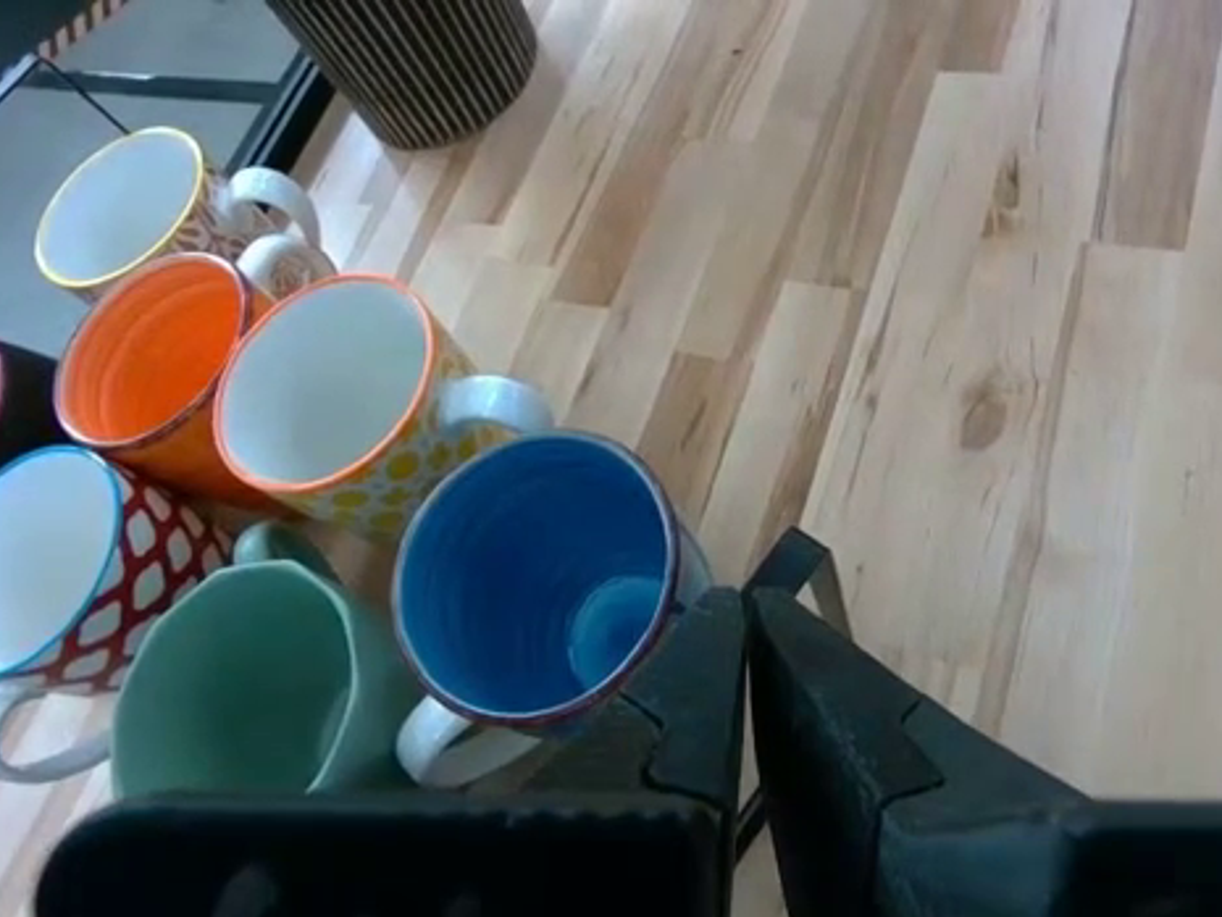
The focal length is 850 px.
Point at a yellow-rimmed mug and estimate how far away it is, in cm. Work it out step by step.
Position in the image: (148, 206)
Opposite edges: (42, 215), (313, 211)
Size in pixels = √((313 - 42)² + (215 - 211)²) = 271 px
True size ≈ 11.7 cm
Distance = focal length × true size / size in pixels = 850 × 11.7 / 271 = 36.7 cm
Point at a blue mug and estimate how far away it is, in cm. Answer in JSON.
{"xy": [550, 566], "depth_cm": 30.5}
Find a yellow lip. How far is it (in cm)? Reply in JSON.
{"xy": [72, 285], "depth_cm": 34.3}
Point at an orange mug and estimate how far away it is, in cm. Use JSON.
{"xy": [140, 363], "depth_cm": 34.1}
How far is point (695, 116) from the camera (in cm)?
49.4
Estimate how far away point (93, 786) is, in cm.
42.4
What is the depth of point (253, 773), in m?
0.295
